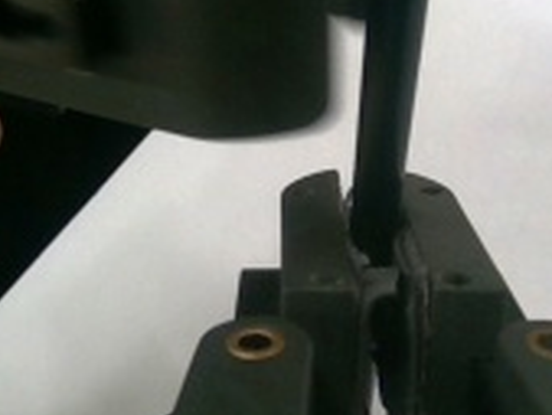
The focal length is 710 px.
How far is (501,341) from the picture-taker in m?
0.072

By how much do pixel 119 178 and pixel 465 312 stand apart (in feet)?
1.267

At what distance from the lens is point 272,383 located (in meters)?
0.067

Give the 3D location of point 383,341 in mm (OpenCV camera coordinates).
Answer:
(14, 17, 90)

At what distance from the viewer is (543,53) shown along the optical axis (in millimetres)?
249

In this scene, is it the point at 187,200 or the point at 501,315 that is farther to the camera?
the point at 187,200

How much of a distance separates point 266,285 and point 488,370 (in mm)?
32

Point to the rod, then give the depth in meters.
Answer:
(400, 57), 0.084 meters

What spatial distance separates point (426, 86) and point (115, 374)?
0.182 metres

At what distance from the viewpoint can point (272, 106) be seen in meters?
0.075

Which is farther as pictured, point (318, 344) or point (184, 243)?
point (184, 243)

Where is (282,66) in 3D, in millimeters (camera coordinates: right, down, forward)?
(1, -14, 73)

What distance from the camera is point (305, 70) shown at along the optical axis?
7.4 centimetres

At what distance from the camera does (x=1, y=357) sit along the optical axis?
40.1 centimetres

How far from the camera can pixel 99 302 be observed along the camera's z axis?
365 millimetres

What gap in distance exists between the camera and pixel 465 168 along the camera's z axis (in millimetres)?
241

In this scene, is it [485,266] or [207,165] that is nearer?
[485,266]
